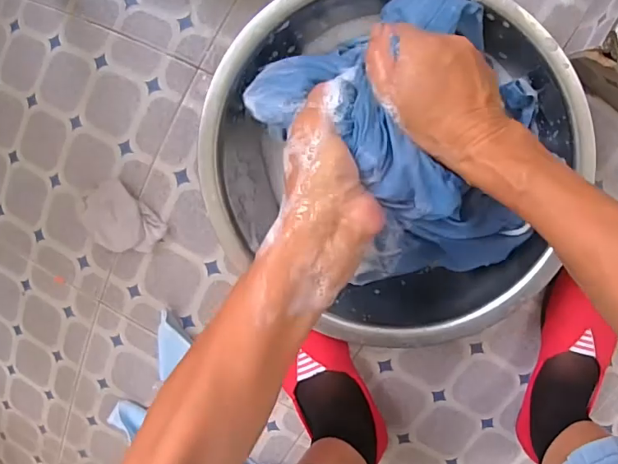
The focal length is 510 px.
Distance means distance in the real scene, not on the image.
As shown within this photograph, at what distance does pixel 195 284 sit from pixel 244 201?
15.4 centimetres

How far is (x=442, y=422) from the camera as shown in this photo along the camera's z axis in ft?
1.844

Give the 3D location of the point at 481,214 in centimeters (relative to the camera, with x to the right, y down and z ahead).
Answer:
(13.0, -1.7, 36.9)

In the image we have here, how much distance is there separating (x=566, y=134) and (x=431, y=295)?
200 millimetres

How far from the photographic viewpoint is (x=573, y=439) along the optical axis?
0.376 m

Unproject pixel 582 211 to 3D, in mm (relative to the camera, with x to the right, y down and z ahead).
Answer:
(161, -19, 271)

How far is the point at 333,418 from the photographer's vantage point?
51.0cm

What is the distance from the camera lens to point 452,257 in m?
0.429

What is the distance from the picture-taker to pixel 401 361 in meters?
0.551

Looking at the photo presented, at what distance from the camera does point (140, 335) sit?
23.50 inches

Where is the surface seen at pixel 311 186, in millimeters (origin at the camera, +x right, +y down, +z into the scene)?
(1, -29, 316)

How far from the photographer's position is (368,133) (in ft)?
1.064

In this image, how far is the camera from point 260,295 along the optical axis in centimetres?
31.1

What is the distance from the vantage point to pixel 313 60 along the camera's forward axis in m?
0.364
